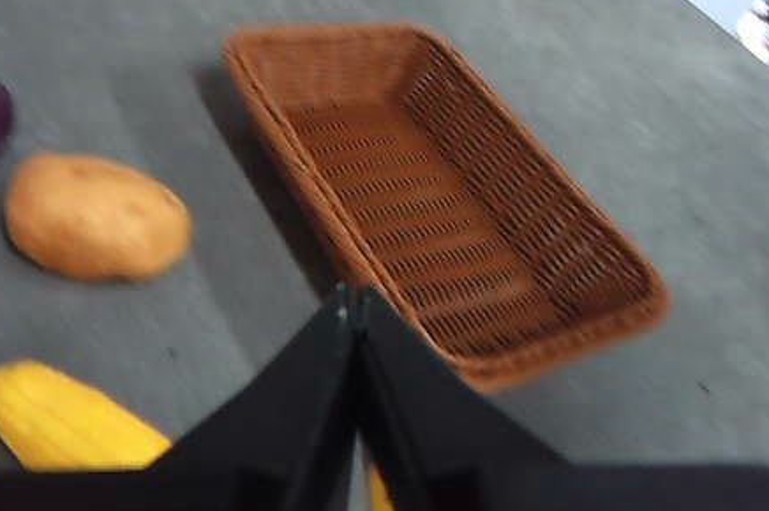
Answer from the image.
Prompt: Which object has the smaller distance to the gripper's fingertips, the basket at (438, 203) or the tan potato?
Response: tan potato

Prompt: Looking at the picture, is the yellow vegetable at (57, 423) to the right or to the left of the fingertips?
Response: left

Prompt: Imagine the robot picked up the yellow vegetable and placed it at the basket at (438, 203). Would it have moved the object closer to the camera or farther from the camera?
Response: farther

